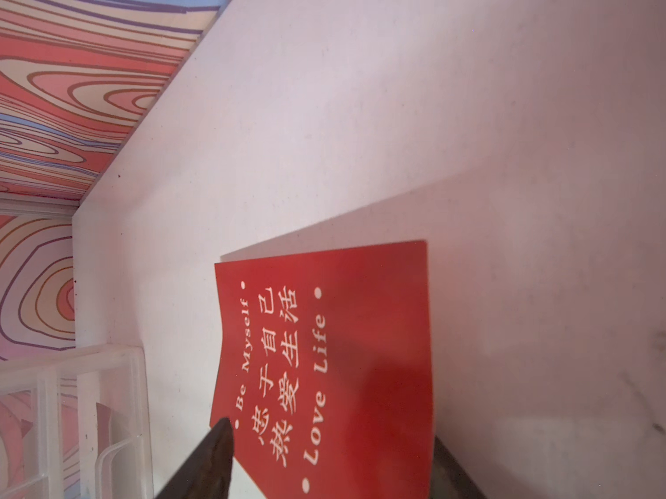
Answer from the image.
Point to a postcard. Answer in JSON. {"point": [324, 343]}
